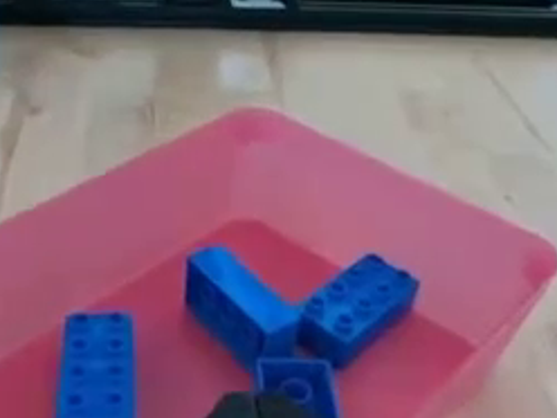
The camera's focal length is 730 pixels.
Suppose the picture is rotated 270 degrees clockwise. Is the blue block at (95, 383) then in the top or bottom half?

bottom

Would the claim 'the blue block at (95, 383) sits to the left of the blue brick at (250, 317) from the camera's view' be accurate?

yes

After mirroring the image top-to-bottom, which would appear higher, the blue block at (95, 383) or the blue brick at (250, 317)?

the blue block

